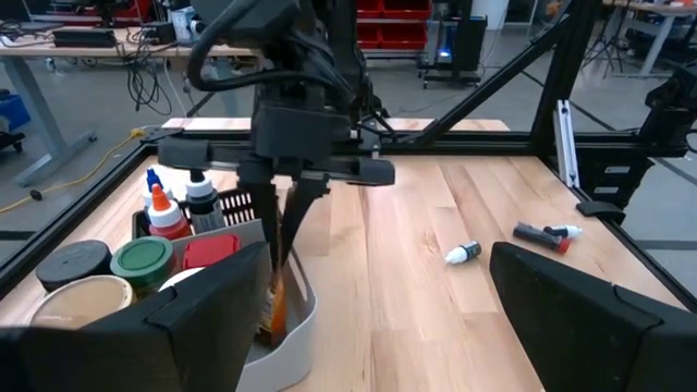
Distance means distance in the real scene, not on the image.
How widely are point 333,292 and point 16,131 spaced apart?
332.6 centimetres

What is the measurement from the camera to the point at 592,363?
6.8 centimetres

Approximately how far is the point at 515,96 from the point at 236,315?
3.78 metres

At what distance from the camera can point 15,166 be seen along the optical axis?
89.43 inches

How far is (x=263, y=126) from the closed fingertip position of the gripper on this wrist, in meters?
0.15

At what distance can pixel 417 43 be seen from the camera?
13.459 ft

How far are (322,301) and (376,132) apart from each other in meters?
0.39

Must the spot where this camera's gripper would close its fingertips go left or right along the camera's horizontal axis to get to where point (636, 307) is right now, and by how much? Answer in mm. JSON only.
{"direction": "right", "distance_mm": 43}

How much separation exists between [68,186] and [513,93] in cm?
368.9

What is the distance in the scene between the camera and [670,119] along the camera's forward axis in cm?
61.8

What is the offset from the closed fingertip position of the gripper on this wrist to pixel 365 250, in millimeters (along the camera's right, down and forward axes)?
(7, 45, 327)

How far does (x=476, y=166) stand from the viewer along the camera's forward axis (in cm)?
62.3

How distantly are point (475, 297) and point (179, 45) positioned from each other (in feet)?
6.28

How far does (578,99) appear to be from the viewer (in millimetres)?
3355

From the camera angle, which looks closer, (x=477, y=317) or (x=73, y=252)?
(x=73, y=252)

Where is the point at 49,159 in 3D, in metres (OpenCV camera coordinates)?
(-1.942, -0.254, 2.242)

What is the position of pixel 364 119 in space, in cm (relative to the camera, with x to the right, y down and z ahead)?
(2.5, -15.6, 69.1)

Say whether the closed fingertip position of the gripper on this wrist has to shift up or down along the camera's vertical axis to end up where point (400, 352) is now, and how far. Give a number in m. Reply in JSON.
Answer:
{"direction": "down", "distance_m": 0.121}

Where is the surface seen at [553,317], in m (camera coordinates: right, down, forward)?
(0.046, 0.027, 0.079)

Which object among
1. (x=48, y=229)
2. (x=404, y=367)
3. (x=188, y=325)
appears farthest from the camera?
(x=48, y=229)

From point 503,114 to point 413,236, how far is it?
2859 millimetres

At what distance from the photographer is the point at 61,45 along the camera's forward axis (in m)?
1.70

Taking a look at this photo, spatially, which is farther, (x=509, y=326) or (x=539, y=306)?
(x=509, y=326)

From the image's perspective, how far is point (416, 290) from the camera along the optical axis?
1.256 ft

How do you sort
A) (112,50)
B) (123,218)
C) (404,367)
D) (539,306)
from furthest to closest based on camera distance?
1. (112,50)
2. (123,218)
3. (404,367)
4. (539,306)

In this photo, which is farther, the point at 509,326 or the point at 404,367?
the point at 509,326

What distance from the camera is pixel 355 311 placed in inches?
14.09
